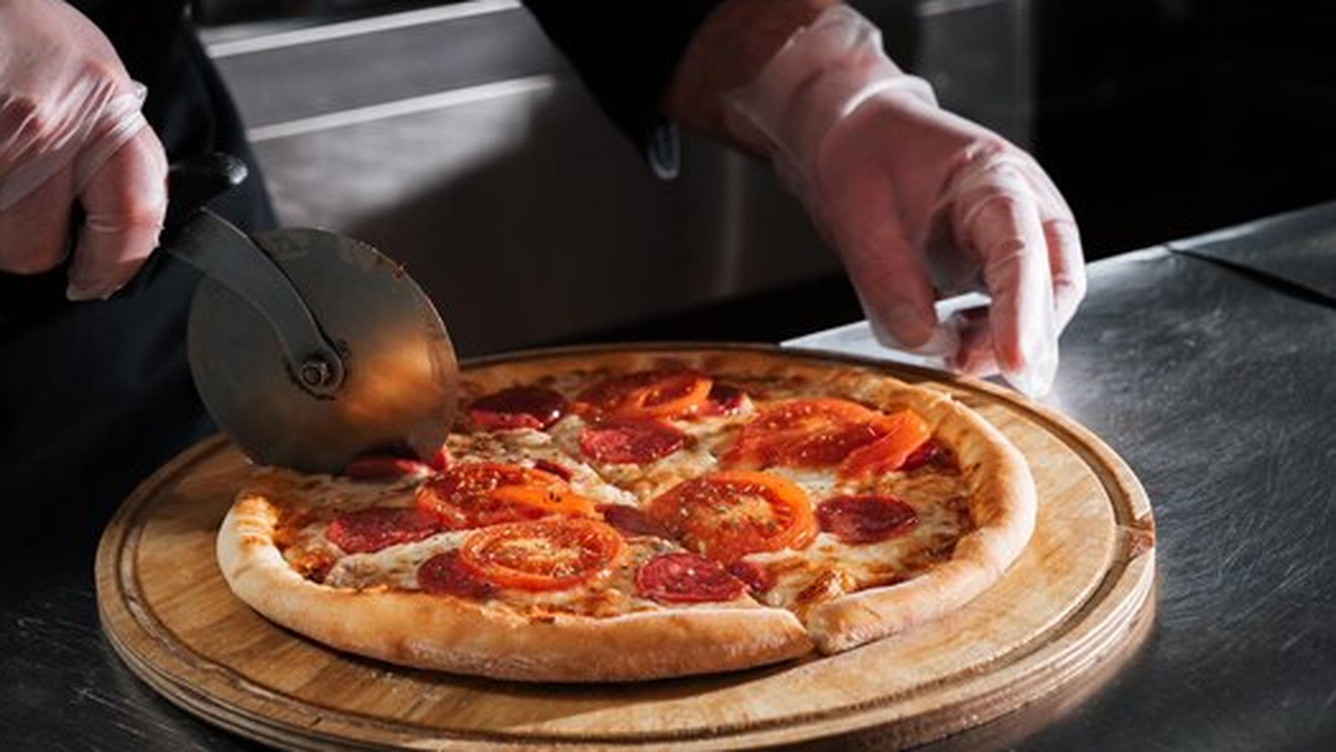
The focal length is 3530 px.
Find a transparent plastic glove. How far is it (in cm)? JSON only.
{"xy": [921, 205], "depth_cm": 144.0}
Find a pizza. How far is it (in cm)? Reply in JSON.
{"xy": [646, 521], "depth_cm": 127.4}
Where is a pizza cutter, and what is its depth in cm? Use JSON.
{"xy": [307, 335], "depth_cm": 127.4}
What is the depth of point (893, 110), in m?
1.462
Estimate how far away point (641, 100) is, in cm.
157.6
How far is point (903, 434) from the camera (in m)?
1.310
